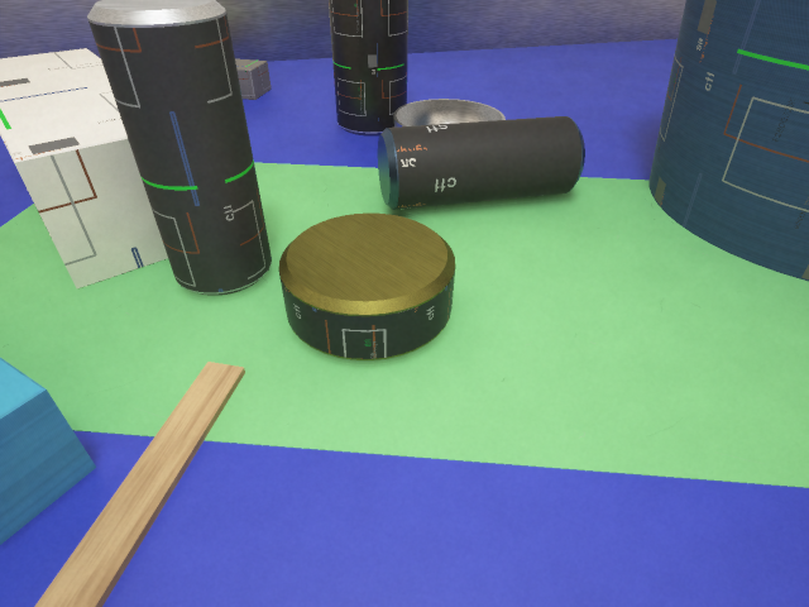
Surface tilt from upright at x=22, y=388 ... 90 degrees
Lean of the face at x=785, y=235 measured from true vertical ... 7 degrees
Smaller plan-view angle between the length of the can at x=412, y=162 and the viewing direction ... 77 degrees
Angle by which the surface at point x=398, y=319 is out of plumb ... 0 degrees
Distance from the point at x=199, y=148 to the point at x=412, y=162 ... 5.3 inches
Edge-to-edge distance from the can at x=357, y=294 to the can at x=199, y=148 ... 0.8 inches
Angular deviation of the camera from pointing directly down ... 51 degrees
